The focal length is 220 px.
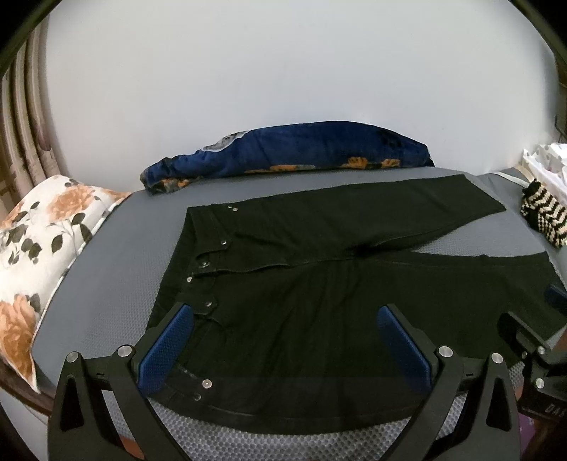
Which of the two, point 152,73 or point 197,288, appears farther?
point 152,73

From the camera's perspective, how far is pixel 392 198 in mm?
410

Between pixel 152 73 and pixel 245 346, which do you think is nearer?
pixel 245 346

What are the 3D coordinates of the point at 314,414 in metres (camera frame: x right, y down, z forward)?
(0.026, 0.154, 0.146)

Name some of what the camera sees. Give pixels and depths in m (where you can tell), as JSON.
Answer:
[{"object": "floral pillow", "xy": [39, 241]}, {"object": "rolled blue floral blanket", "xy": [291, 153], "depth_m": 0.497}]

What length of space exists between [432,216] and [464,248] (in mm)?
95

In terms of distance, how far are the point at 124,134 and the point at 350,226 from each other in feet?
2.44

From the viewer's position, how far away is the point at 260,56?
0.42m

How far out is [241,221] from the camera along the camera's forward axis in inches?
14.77

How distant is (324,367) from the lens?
18.7 centimetres

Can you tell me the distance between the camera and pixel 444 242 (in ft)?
1.00

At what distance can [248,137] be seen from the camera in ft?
1.62

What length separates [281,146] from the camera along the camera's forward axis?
491mm

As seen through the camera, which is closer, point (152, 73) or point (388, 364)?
point (388, 364)

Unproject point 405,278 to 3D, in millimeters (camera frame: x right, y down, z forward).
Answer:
(163, 52, 258)

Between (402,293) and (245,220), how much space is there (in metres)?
0.27

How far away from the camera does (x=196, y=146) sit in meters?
0.58

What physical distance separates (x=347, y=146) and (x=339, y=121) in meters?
0.09
